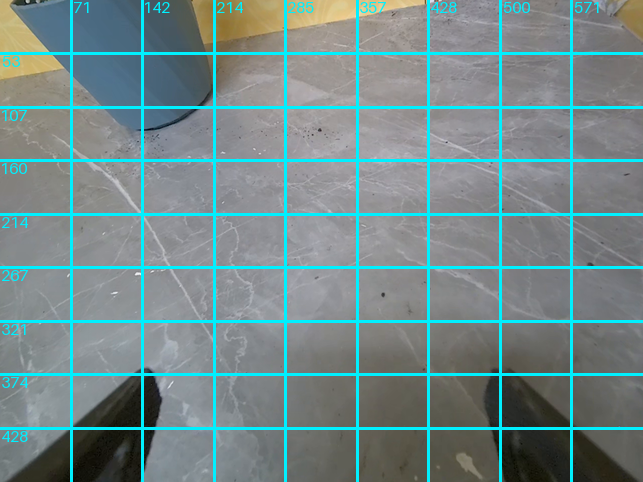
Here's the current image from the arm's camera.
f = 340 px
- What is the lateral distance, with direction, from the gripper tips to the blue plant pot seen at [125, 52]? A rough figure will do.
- My estimate is 16 cm to the left.
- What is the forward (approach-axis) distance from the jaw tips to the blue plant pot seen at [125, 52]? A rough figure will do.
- I'd say 24 cm.
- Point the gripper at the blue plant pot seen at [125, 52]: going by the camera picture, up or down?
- Up, as the camera sees it.
